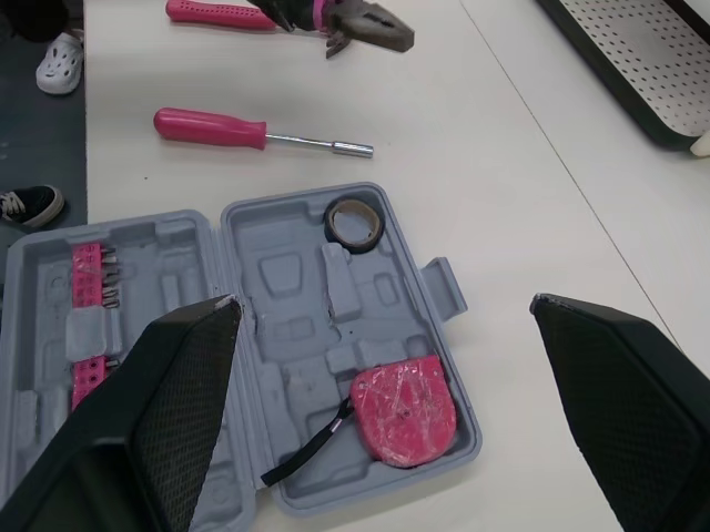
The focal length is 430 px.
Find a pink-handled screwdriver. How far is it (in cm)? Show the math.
Pixel: (175, 124)
Edges: (153, 121), (373, 150)
Apparent size = √((373 − 153)² + (150 − 121)²) = 222 px
Actual size ≈ 16.7 cm
Depth = focal length × actual size / apparent size = 430 × 16.7 / 222 = 32.3 cm
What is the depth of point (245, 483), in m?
0.216
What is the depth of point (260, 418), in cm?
23.5
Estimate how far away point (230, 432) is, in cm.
22.8
